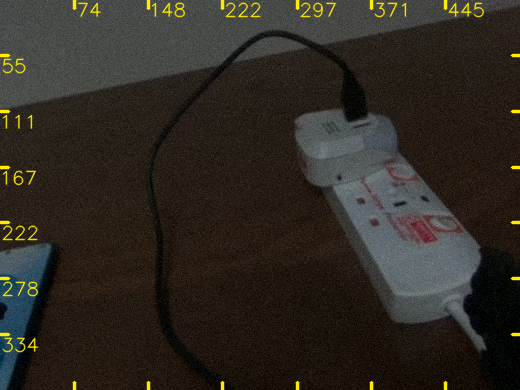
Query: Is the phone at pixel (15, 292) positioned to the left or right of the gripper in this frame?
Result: left
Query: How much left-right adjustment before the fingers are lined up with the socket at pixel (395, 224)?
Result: right 11.5 cm
